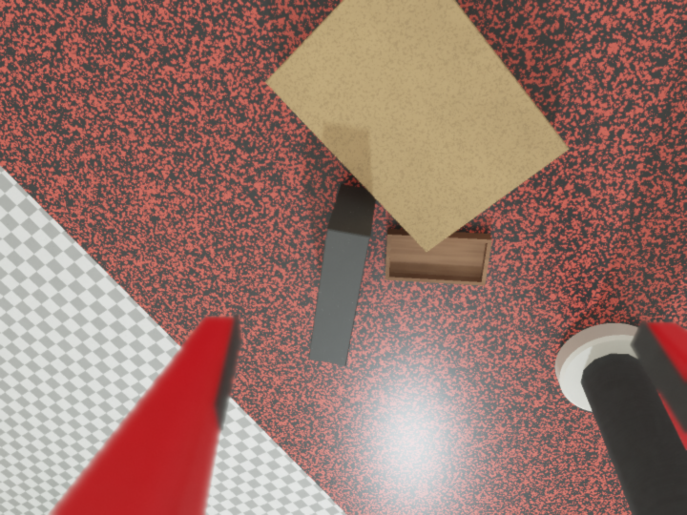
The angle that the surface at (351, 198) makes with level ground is 90 deg.
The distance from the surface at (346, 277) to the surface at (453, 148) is 11.4cm.
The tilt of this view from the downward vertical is 30 deg.
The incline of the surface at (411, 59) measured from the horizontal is 0 deg.
